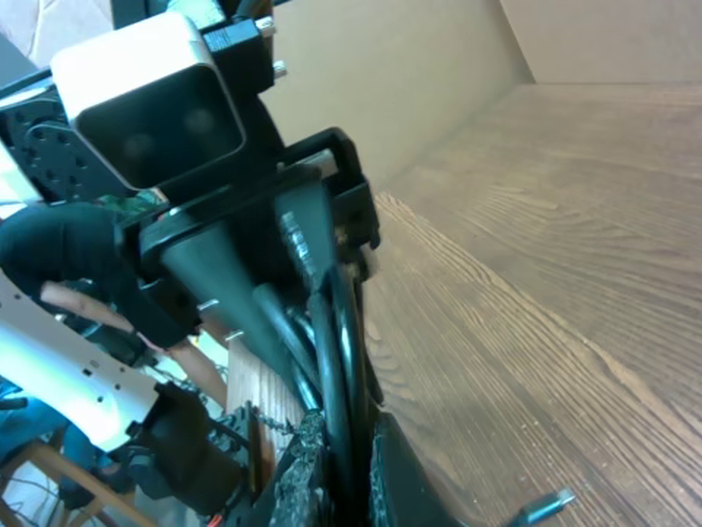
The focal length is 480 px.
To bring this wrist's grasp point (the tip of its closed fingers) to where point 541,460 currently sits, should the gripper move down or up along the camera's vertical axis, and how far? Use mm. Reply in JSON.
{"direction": "down", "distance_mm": 118}

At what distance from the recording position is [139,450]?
0.443 m

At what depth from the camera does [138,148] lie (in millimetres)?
140

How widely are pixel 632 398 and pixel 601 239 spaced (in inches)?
8.11

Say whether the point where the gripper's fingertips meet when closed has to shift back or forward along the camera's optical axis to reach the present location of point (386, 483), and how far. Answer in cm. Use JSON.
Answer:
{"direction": "back", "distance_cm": 3.0}

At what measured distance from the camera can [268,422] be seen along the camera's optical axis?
620 mm

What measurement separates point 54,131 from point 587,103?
30.67 inches

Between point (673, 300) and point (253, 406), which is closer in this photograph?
point (673, 300)

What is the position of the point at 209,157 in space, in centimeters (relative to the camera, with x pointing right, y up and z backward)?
(-4.6, 3.4, -15.5)

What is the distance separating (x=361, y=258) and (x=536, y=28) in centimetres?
85.4

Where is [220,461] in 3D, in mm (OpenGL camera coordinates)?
(-135, -205, -494)

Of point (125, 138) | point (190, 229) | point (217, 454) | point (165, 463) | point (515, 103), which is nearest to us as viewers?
point (125, 138)

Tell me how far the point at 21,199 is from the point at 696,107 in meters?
0.710

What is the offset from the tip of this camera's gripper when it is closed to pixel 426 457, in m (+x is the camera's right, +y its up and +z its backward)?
(0.066, -0.142, -0.334)

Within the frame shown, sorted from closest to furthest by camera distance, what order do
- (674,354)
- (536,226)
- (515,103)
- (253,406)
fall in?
(674,354) < (536,226) < (253,406) < (515,103)

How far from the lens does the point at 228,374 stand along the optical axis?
81.1cm

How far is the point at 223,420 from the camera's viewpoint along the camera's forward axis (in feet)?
2.108

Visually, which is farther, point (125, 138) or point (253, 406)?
point (253, 406)

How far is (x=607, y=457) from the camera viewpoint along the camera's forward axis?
33.3 centimetres

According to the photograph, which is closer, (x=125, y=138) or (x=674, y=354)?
(x=125, y=138)

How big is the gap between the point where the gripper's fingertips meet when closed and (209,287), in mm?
90

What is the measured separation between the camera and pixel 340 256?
158 millimetres

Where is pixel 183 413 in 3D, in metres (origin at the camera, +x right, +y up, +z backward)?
(-0.164, -0.147, -0.470)

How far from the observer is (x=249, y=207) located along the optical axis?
0.573 ft

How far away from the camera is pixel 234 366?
817 millimetres

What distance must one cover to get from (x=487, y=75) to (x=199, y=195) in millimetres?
967

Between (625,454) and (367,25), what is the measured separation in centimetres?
86.1
